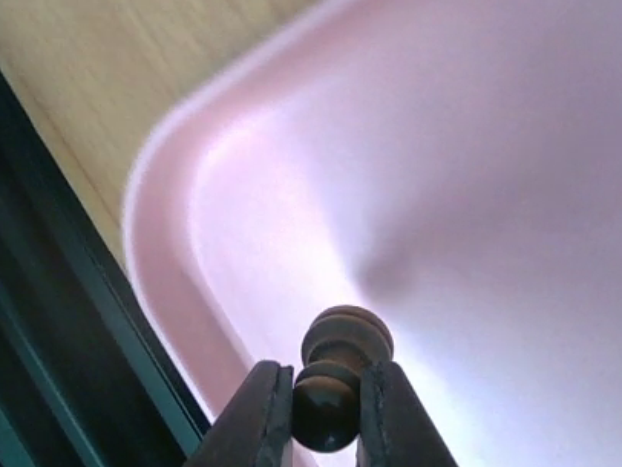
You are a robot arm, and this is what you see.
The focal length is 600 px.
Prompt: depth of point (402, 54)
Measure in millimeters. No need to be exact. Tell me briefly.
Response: Roughly 109 mm.

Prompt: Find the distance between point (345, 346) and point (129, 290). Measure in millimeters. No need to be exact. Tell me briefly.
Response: ~75 mm

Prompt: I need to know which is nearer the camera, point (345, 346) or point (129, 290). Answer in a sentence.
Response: Point (345, 346) is in front.

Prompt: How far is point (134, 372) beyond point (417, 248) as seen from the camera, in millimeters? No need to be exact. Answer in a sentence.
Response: Depth difference is 46 mm.

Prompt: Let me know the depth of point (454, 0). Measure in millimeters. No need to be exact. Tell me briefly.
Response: Close to 103 mm.

